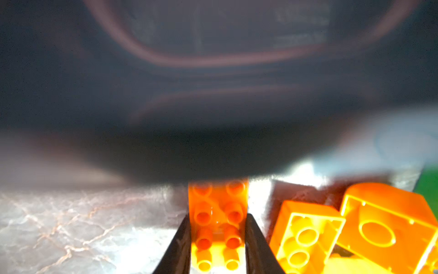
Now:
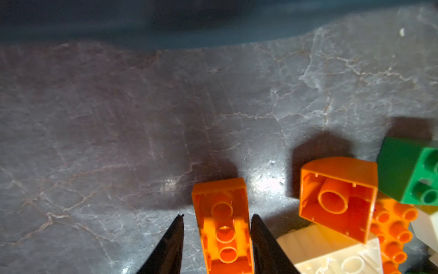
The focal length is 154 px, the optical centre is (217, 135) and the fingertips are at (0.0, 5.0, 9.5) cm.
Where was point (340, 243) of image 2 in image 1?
out of view
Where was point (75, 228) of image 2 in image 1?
[96, 260]
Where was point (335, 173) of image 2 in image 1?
[385, 205]
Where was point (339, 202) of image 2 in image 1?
[385, 235]
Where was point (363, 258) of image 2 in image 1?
out of view
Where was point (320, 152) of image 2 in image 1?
[358, 178]
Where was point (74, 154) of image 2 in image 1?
[95, 187]
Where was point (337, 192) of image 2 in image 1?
[383, 224]
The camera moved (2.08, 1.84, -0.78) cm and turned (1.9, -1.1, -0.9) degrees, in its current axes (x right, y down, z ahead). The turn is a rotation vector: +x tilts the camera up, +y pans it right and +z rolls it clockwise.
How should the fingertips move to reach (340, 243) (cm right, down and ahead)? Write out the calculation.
In image 1: out of view, so can't triangulate
Depth by eye ~ 9.1 cm
Right of the camera ~ 7.4 cm
Down from the camera ~ 6.0 cm
From the fingertips = (right, down, depth) - fingertips = (7.4, 6.0, 9.1) - (0.0, 5.0, 9.5) = (7.4, 1.0, -0.4) cm
Between the fingers? no
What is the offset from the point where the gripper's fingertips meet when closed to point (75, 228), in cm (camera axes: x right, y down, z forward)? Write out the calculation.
In image 1: (96, 260)
Lens distortion: small
Corrected for the turn = (96, 260) rotated by (-1.9, 1.1, 0.9) degrees = (95, 265)
Parallax in y = 265 - 228 = 37 px
Pixels from centre = 265 - 135 = 130 px
Depth = (focal length * move down - pixels from centre * move ahead) / parallax = (154 * 1.84 - 130 * (-0.78)) / 37 = (283.36 - (-101.4)) / 37 = 384.76 / 37 = 10.4 cm
Right of the camera ~ -9.6 cm
Down from the camera ~ 5.9 cm
From the fingertips = (right, down, depth) - fingertips = (-9.6, 5.9, 10.4) - (0.0, 5.0, 9.5) = (-9.6, 0.9, 0.9) cm
Between the fingers? no
